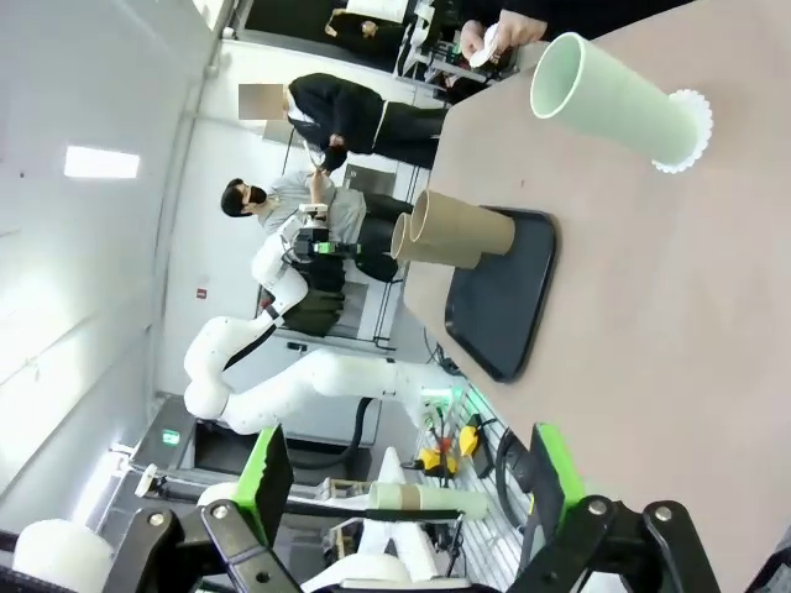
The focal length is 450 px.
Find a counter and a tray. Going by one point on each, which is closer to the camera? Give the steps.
Counter: at (692, 321), depth: about 34.5 cm
Tray: at (507, 310), depth: about 69.1 cm
Compare the depths: 34.5 < 69.1
Answer: counter
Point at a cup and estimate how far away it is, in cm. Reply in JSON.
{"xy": [606, 100], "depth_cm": 31.8}
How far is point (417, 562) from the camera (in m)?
1.068
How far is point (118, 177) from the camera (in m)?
2.754
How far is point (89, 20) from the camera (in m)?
1.723
